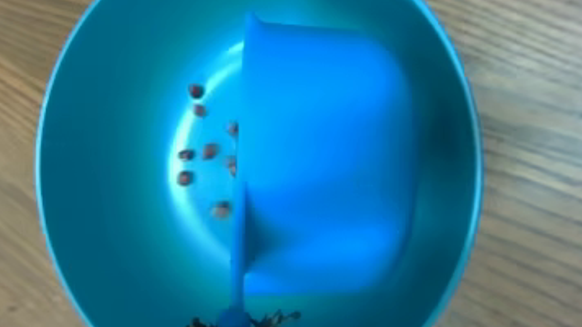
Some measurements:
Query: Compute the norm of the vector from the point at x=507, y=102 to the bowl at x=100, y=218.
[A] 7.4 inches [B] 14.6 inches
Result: [A] 7.4 inches
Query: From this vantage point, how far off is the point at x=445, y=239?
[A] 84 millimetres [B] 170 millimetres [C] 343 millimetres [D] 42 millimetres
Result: [B] 170 millimetres
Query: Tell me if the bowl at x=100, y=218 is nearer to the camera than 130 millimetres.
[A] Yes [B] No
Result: [B] No
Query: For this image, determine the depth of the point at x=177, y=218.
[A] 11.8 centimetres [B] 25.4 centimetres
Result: [B] 25.4 centimetres
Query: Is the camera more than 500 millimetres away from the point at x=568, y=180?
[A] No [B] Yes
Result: [A] No
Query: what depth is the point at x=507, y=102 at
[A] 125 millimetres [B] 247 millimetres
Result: [B] 247 millimetres
